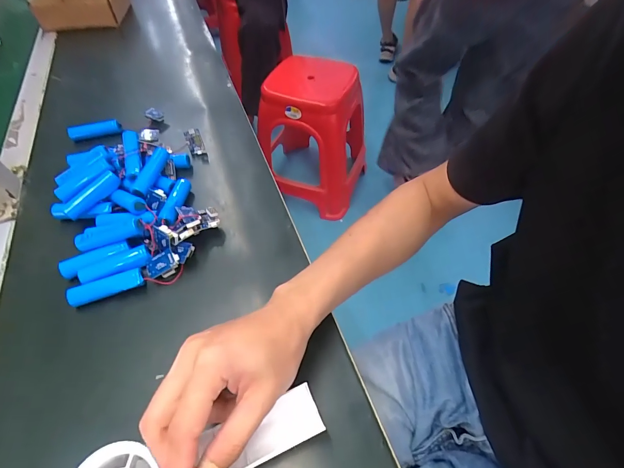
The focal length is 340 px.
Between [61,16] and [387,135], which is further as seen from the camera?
[387,135]

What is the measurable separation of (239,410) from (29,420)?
0.197m

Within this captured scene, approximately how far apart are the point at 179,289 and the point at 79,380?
0.364ft

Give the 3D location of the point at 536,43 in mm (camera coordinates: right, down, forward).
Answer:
(557, -472, 834)

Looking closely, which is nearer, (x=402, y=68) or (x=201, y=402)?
(x=201, y=402)

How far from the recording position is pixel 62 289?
34.3 cm

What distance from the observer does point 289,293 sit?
0.278m

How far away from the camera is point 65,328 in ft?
1.057

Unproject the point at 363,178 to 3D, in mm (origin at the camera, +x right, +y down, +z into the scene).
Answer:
(198, -210, 1289)

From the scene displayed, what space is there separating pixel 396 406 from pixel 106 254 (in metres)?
0.358

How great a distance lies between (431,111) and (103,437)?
1.110m

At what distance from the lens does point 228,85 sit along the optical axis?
0.562 m

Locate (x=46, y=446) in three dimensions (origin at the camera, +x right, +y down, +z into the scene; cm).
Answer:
(-20.7, 16.6, 26.3)

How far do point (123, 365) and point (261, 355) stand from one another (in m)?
0.162

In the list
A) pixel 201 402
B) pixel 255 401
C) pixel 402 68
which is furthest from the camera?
pixel 402 68

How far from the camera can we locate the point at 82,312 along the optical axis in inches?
12.89

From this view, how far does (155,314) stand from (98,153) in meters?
0.212

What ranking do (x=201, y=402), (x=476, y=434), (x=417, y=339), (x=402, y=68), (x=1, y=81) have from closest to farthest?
(x=201, y=402) → (x=476, y=434) → (x=417, y=339) → (x=1, y=81) → (x=402, y=68)

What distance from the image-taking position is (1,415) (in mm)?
278

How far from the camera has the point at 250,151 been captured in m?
0.472

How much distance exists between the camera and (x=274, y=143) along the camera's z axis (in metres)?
1.393

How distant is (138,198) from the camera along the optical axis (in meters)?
0.369

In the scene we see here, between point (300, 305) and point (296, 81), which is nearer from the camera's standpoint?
point (300, 305)
